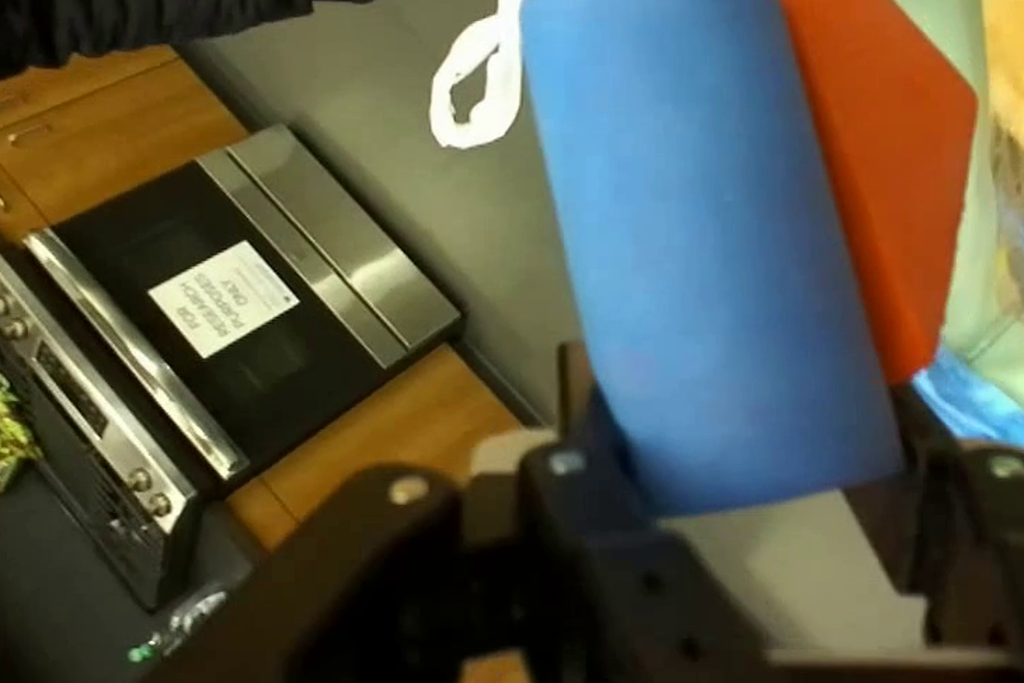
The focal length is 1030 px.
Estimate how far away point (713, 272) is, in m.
0.130
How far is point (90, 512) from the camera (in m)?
2.428
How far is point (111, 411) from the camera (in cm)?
214.2
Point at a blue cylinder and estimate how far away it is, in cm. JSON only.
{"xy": [693, 201], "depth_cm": 13.2}
